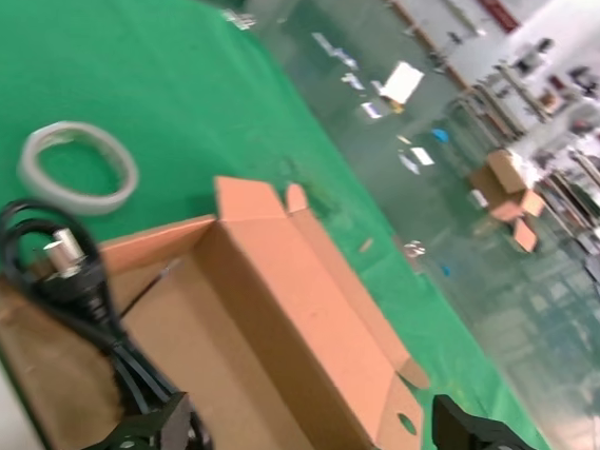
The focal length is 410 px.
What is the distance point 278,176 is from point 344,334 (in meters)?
0.240

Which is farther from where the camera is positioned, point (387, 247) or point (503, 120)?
point (503, 120)

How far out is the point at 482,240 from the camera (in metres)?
3.780

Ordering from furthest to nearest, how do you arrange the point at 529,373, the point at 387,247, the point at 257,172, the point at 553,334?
the point at 553,334, the point at 529,373, the point at 387,247, the point at 257,172

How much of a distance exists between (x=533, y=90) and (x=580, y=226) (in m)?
2.060

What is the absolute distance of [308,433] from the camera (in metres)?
0.353

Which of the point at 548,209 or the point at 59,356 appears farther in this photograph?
the point at 548,209

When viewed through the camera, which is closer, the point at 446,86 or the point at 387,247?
the point at 387,247

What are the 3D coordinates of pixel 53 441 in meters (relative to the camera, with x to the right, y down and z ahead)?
(-0.139, 0.122, 0.223)

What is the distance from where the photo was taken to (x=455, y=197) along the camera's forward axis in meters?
3.927

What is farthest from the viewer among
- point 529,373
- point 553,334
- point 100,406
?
point 553,334

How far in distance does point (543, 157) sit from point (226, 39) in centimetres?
534.9

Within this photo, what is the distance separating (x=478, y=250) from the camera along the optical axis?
355.5 centimetres

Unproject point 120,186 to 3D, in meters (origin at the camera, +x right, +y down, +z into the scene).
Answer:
(-0.167, -0.036, 0.379)

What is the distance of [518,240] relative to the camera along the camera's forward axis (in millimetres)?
4230

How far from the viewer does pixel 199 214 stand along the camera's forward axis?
43.0 centimetres

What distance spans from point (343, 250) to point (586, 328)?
503.9 cm

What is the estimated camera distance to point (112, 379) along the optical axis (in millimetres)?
277

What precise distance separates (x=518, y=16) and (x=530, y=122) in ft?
5.209

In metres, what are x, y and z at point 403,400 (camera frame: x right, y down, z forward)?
(0.111, 0.190, 0.441)

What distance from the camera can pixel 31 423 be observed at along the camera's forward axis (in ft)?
0.759

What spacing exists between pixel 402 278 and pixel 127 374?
0.471 meters

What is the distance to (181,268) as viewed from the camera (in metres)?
0.373
